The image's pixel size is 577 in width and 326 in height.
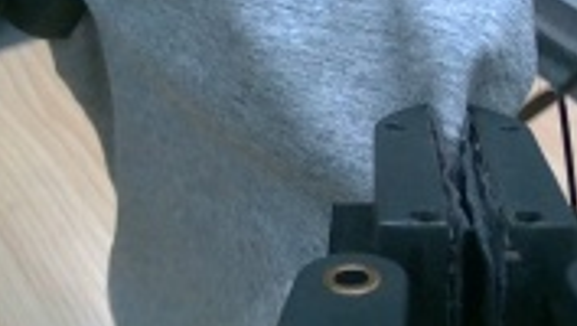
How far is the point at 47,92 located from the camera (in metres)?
0.563

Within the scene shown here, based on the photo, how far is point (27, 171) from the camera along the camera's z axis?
0.508 metres

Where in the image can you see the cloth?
[285, 37]

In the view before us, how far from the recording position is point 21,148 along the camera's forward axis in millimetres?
523

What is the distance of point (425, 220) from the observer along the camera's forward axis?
7.9 cm

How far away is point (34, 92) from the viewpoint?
22.19 inches

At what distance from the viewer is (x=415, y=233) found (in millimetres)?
78

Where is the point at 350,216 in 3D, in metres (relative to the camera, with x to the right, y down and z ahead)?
(0.008, 0.007, 0.092)

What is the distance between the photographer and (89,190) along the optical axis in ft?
1.623

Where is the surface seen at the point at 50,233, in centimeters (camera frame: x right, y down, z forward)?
(-14.6, 4.3, 47.0)

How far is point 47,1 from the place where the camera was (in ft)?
0.685
